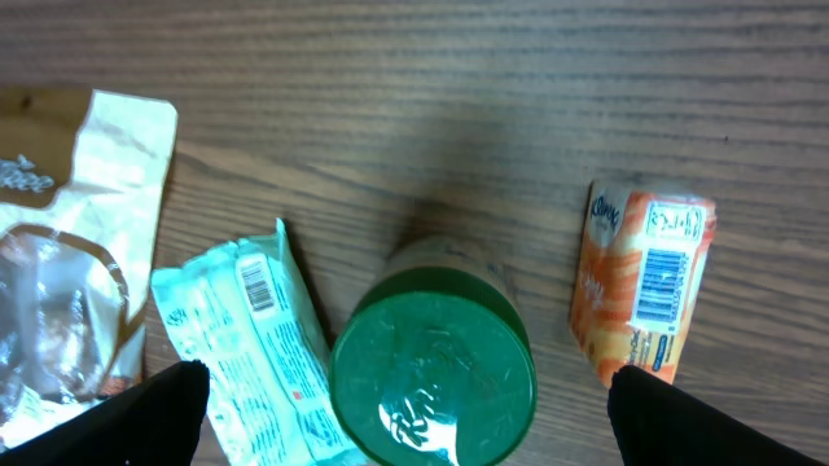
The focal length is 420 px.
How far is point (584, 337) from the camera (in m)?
0.175
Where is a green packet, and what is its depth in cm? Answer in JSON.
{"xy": [231, 299], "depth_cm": 20.7}
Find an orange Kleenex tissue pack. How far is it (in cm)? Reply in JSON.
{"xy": [652, 221], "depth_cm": 14.1}
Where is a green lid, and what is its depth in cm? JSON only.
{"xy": [433, 373], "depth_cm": 12.3}
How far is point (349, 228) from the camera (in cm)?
21.1
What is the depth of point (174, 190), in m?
0.221
